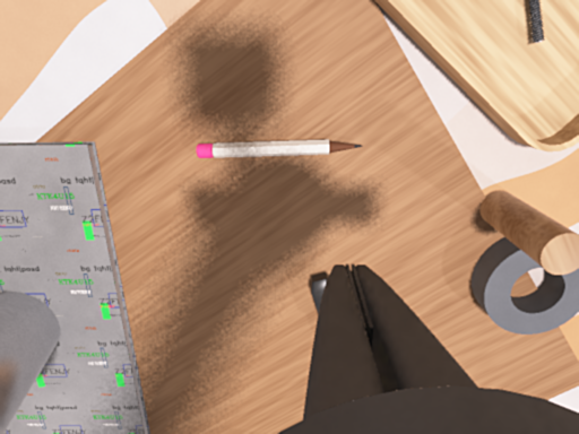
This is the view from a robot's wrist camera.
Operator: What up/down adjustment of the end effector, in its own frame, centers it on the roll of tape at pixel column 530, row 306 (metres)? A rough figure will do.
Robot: down by 0.09 m
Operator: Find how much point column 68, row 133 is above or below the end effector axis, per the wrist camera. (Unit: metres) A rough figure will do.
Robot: up by 0.02 m
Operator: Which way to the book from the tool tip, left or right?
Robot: left
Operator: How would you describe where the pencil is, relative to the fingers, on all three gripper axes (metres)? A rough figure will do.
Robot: left by 0.03 m, up by 0.01 m, forward by 0.11 m
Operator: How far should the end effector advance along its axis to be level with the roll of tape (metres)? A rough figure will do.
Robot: 0.11 m
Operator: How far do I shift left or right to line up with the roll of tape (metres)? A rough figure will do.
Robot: right by 0.13 m
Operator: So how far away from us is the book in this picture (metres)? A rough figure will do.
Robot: 0.25 m
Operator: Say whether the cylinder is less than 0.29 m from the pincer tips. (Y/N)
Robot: Y
